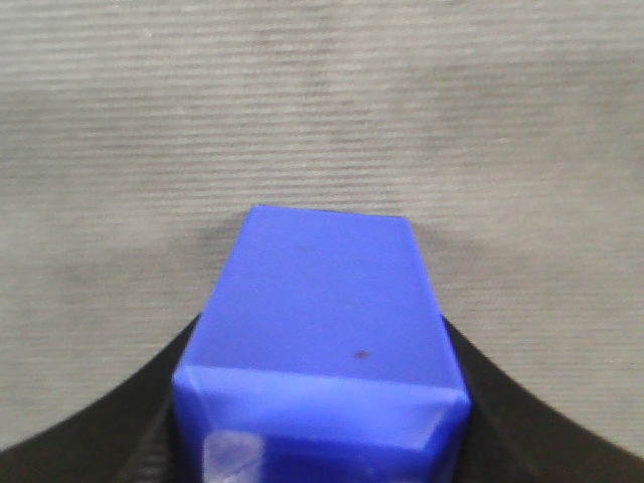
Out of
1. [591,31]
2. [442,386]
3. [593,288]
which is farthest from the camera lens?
[593,288]

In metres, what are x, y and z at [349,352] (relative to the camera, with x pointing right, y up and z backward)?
(0.005, -0.022, -0.087)

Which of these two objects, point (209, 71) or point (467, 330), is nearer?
point (209, 71)

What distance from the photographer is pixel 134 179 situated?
0.465 ft

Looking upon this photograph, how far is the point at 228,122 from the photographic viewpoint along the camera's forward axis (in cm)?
13.4

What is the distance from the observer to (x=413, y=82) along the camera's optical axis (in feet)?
0.41

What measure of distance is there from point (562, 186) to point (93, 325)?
0.483ft

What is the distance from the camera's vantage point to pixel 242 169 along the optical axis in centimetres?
13.8

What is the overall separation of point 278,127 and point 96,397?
0.381 feet

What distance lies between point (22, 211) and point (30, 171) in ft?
0.04

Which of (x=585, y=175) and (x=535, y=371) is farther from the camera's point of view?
(x=535, y=371)

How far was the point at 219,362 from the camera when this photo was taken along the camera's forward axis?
82 mm

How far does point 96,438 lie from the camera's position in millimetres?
80

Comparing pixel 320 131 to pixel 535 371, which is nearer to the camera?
pixel 320 131

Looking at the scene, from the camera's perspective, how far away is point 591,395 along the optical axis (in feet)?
0.52

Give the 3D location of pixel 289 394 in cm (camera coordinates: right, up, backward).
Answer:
(-0.5, -2.8, -8.1)

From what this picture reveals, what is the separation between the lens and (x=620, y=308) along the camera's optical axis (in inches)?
5.75

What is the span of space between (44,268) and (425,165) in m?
0.12

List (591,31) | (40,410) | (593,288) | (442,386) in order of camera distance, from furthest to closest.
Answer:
1. (40,410)
2. (593,288)
3. (591,31)
4. (442,386)

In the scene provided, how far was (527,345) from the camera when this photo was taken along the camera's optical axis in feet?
0.50

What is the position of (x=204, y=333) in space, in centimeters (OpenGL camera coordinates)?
(-2.1, -1.9, -8.8)

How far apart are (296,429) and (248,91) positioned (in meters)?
0.09

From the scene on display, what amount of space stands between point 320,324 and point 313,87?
0.07 m
